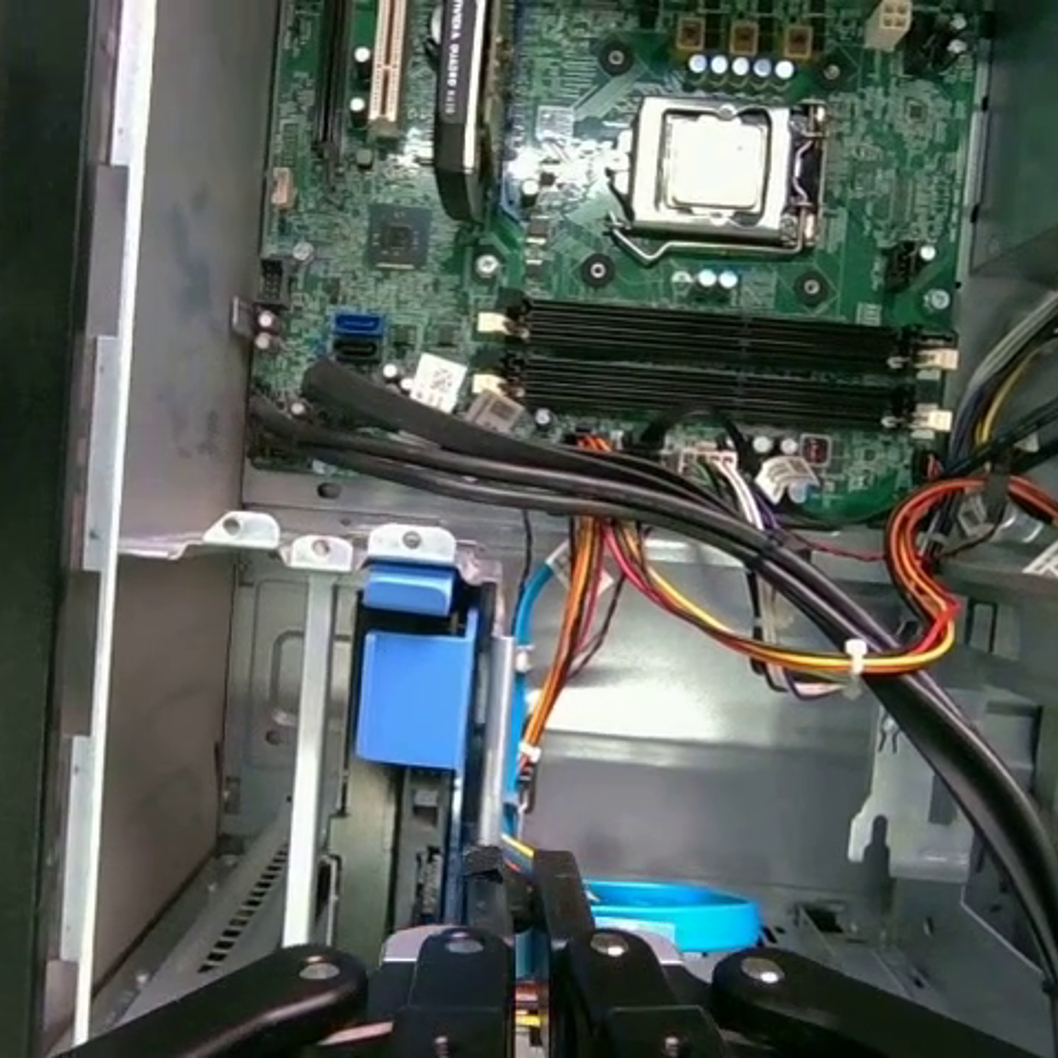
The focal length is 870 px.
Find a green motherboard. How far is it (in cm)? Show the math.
Position in the image: (362, 241)
Edge pixels: (265, 218), (962, 218)
Size in pixels = 962 − 265 = 697 px
Actual size ≈ 24.6 cm
Distance = focal length × actual size / size in pixels = 870 × 24.6 / 697 = 30.7 cm
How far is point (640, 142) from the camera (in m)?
0.302
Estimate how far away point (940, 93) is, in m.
0.302
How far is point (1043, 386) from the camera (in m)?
0.307
